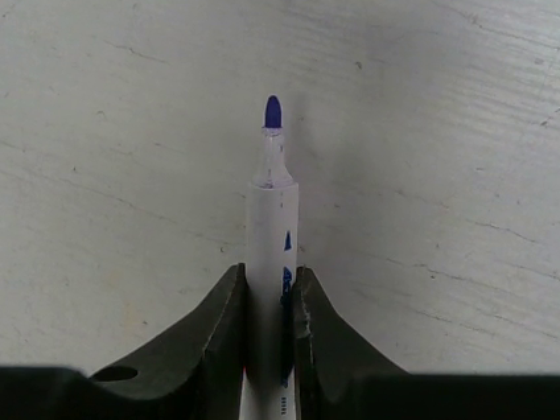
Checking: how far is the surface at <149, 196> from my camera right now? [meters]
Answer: From the lens, the surface at <149, 196> is about 0.162m away.
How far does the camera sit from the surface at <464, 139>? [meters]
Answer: The camera sees the surface at <464, 139> at a depth of 0.137m.
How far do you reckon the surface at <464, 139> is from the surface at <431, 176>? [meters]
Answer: Straight-line distance, the surface at <464, 139> to the surface at <431, 176>: 0.013m.
